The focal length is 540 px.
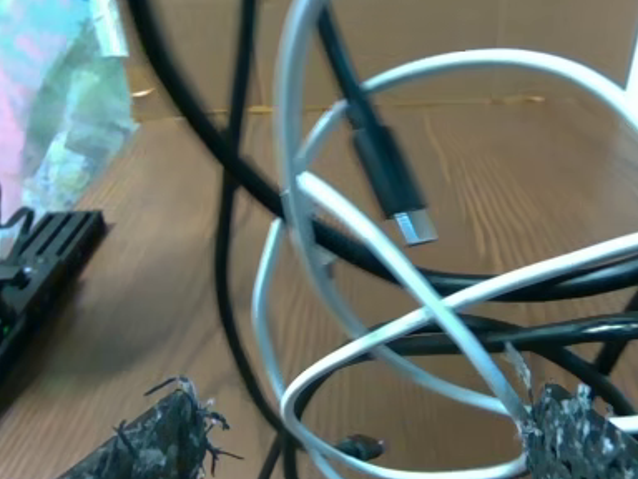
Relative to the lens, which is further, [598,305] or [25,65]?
[25,65]

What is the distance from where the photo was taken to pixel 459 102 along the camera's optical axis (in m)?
0.875

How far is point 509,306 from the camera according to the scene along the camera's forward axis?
43.0 cm

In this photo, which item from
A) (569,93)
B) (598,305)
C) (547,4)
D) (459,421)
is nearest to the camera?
(459,421)

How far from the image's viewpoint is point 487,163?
2.191ft

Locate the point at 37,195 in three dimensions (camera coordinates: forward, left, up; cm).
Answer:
(97.4, 49.0, 7.7)

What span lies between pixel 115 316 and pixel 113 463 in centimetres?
41.9

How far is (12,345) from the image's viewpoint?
1.363ft

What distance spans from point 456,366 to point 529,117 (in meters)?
0.554

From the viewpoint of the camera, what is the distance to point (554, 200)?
58.0cm

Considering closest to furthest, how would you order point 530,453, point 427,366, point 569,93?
1. point 530,453
2. point 427,366
3. point 569,93

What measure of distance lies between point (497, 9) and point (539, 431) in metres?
0.848

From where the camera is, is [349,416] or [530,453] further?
[349,416]

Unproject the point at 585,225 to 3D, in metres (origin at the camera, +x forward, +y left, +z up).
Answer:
(0.531, -0.272, 0.014)

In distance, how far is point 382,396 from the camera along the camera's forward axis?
0.364m

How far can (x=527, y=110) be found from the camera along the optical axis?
0.827 m

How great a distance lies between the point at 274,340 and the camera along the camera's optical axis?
0.422 meters

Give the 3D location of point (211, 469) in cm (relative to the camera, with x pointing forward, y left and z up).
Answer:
(32.6, 6.3, -13.8)

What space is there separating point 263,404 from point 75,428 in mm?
124

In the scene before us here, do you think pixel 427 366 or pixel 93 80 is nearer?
pixel 427 366

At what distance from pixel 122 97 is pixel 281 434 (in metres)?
0.724

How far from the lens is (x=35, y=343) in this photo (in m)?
0.442

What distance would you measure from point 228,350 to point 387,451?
0.150 metres
